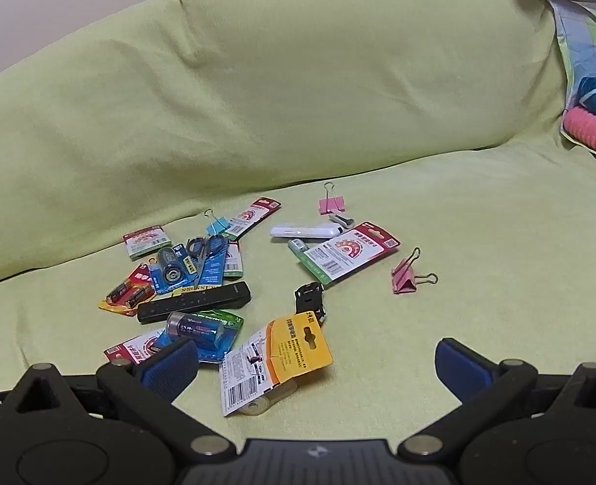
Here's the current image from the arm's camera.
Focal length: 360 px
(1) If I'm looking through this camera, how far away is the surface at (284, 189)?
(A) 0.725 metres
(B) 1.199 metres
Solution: (A)
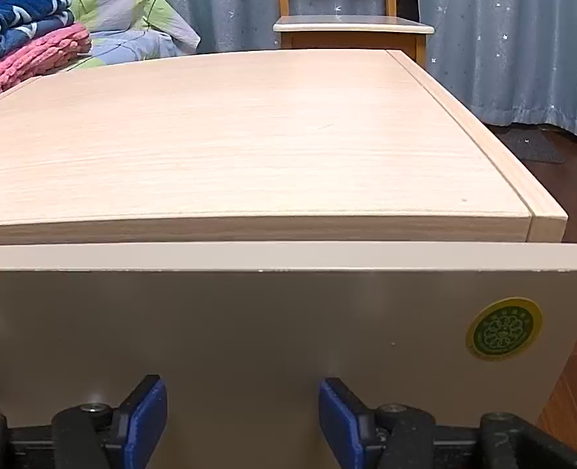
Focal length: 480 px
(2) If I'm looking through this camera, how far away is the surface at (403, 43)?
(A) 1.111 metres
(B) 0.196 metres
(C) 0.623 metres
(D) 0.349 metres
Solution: (A)
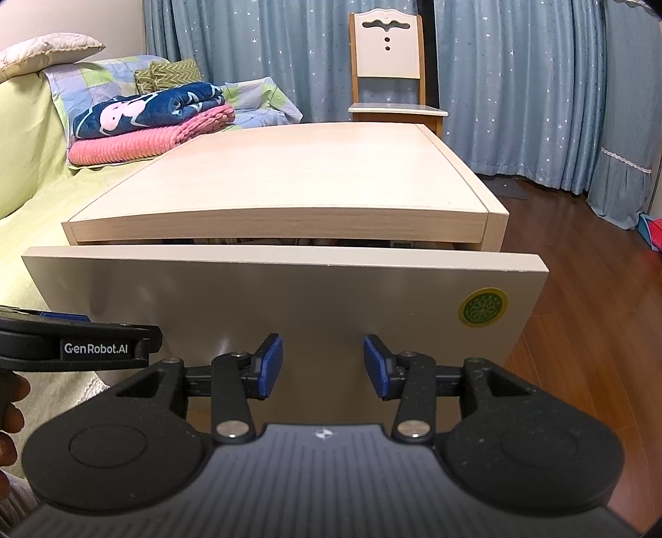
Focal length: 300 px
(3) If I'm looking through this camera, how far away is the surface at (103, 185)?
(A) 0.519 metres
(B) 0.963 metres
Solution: (A)
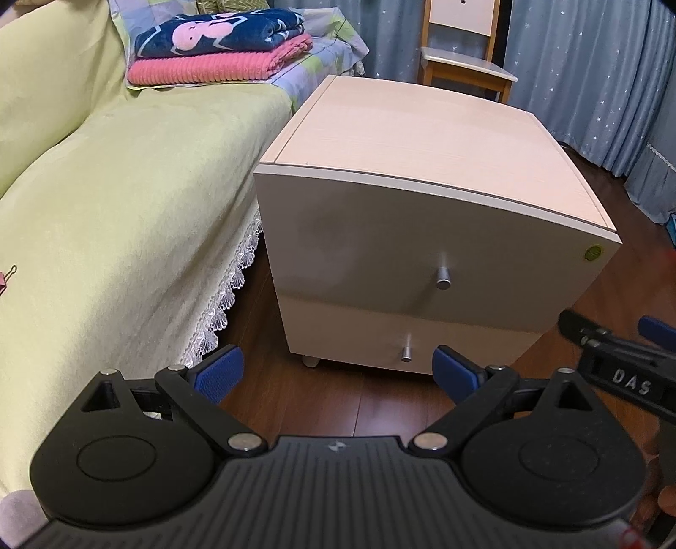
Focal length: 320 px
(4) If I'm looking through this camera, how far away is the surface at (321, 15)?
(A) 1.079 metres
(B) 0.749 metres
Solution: (A)
